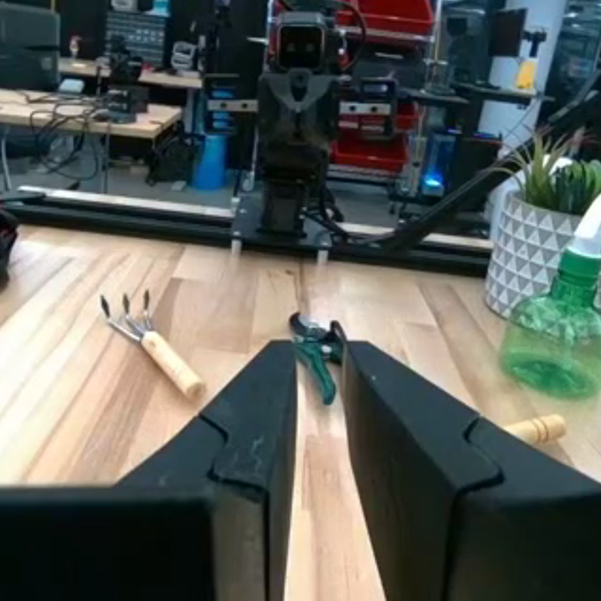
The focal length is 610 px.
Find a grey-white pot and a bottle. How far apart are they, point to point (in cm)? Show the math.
Grey-white pot: pixel (536, 230), depth ≈ 60.7 cm
Bottle: pixel (556, 347), depth ≈ 48.9 cm
Offset across the image ≈ 10.7 cm
Depth offset = 60.7 - 48.9 = 11.8 cm
Total distance = √(offset across the image² + depth offset²) = √(10.7² + 11.8²) = 15.9 cm
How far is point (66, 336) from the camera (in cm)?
50.5
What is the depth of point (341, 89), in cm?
57.5
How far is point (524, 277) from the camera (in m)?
0.622
